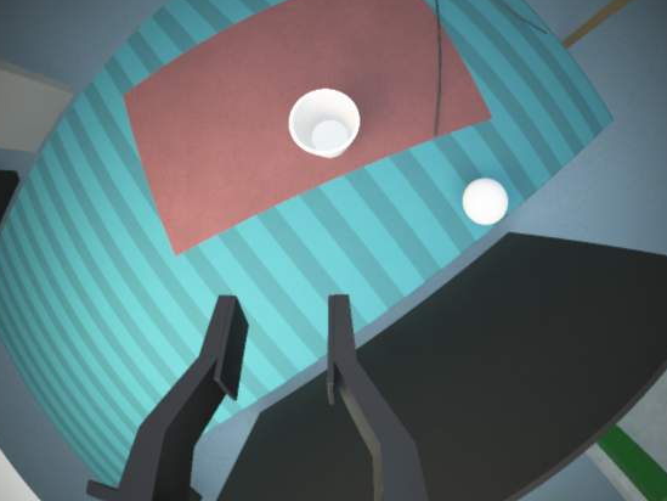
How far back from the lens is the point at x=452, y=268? About 1202 mm from the camera.
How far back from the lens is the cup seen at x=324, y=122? About 393 mm from the camera.
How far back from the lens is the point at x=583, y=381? About 370 mm from the camera.
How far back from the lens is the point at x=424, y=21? About 370 mm from the camera.
